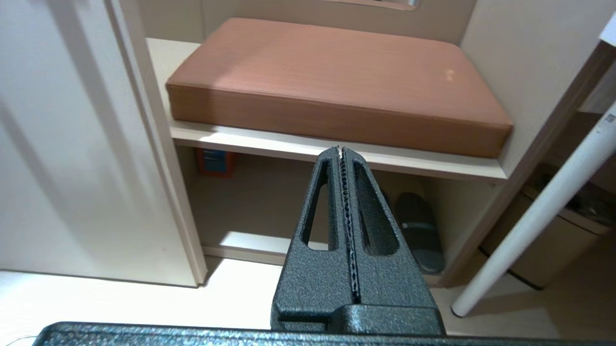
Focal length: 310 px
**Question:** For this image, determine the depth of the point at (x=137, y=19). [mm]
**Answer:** 429 mm or so.

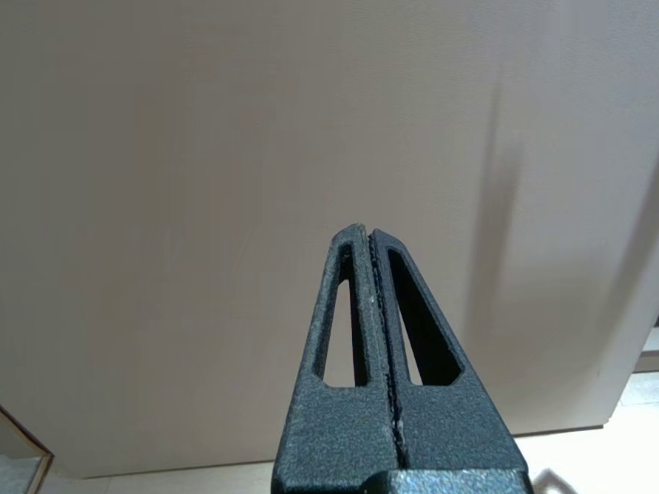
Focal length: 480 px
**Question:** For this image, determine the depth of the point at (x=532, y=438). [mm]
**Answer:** 809 mm or so.

